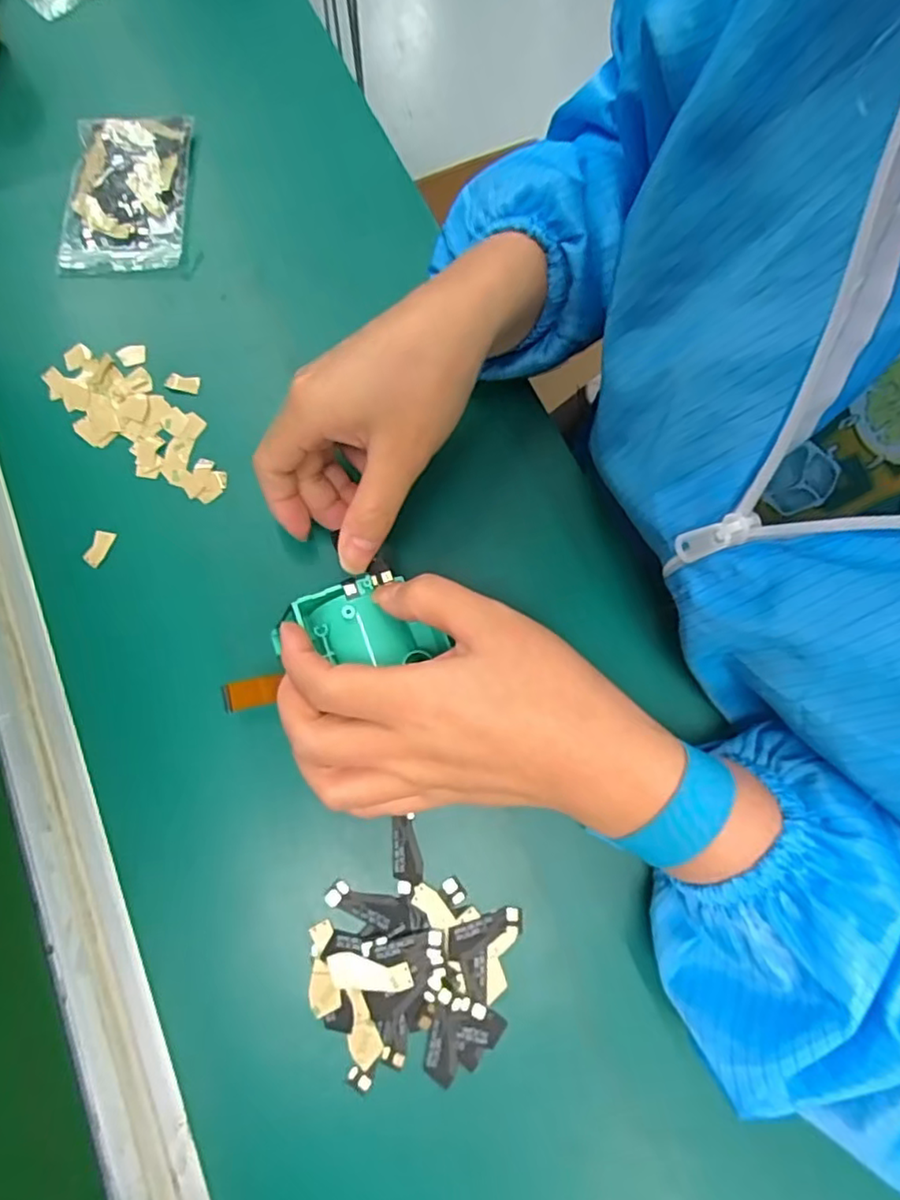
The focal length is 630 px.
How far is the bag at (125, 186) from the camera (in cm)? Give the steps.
Edge pixels: (125, 118), (125, 274)
Real size ≈ 9.8 cm
Size in the image = 274 - 118 = 156 px
Distance = focal length · real size / size in the image = 630 · 9.8 / 156 = 39.6 cm
